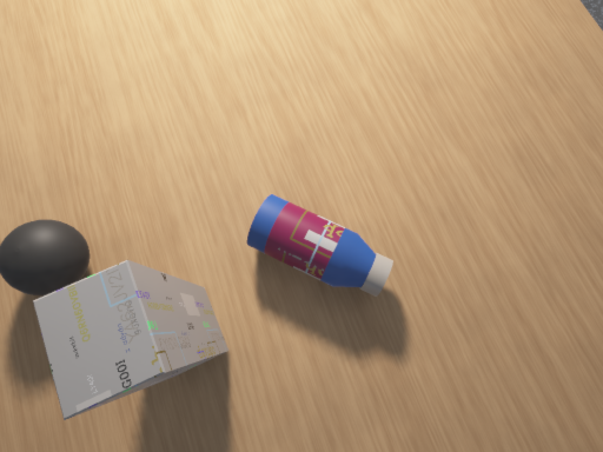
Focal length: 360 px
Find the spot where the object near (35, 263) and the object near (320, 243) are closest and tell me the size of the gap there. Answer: 122 mm
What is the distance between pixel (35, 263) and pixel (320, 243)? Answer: 194 mm
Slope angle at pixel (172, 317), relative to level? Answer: 90 degrees
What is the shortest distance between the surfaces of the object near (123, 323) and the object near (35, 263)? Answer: 54 mm
